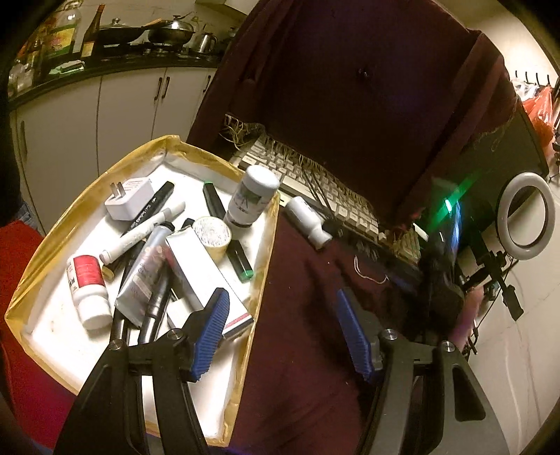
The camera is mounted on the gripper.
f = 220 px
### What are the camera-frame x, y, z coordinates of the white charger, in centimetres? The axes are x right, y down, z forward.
-15.3, -3.1, 17.5

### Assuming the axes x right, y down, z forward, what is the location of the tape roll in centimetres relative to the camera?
-6.7, -0.1, 20.6

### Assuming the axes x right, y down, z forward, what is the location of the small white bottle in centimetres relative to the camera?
4.1, -1.9, 32.0

